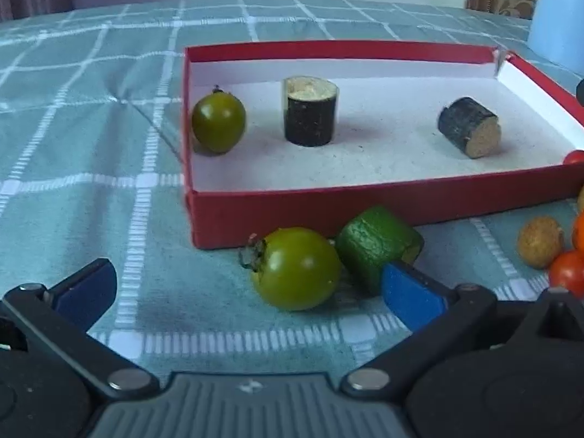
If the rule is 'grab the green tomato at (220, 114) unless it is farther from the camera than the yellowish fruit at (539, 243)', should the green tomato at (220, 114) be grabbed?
no

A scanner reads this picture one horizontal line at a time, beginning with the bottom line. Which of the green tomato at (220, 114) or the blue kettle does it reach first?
the green tomato

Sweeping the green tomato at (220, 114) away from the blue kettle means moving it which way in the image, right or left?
left

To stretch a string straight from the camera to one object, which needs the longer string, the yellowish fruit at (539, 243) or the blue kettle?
the blue kettle

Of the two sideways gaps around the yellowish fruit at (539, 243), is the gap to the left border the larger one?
yes

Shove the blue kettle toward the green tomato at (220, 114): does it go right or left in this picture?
left

